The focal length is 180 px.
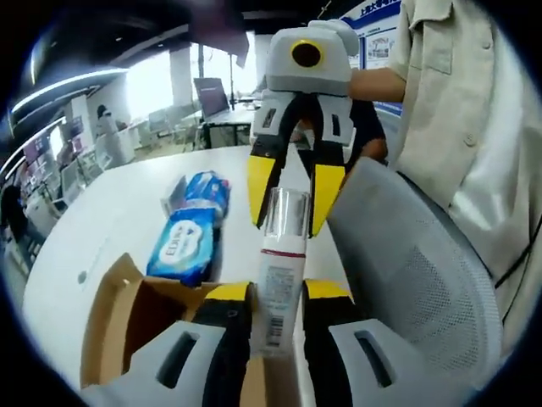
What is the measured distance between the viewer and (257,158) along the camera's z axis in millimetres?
123

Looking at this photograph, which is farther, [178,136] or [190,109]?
[190,109]

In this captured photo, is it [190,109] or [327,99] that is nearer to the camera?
[327,99]

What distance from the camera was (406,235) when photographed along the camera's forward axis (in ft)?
0.716

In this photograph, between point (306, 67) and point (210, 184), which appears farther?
point (210, 184)

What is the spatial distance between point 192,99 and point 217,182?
475.4 cm

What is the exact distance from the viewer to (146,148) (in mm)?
3506

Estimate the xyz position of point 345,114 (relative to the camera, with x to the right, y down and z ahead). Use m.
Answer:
(0.058, -0.075, 0.133)

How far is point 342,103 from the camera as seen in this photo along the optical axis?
13.8cm

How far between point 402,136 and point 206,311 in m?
0.348

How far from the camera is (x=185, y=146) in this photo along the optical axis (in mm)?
2286

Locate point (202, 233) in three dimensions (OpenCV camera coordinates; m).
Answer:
(-0.136, 0.057, 0.302)

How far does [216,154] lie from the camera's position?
27.60 inches

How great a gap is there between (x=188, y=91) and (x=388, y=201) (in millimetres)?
5115

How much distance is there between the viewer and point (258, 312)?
95 mm

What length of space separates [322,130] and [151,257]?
1.033ft

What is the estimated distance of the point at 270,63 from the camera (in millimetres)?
118
